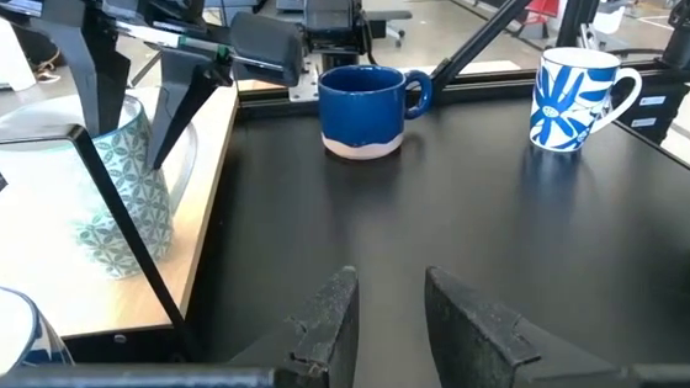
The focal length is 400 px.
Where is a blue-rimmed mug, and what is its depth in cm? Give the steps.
Position in the image: (578, 75)
Edge pixels: (579, 148), (592, 51)
Size in the image = √((592 − 579)² + (148 − 51)²) = 98 px
Physical size ≈ 11.0 cm
Depth = focal length × physical size / size in the image = 400 × 11.0 / 98 = 44.9 cm
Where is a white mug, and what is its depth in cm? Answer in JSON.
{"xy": [41, 166], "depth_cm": 19.4}
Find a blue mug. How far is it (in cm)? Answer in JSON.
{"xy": [365, 111], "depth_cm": 44.6}
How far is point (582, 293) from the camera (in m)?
0.31
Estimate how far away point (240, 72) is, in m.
0.24
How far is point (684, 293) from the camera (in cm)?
30.8
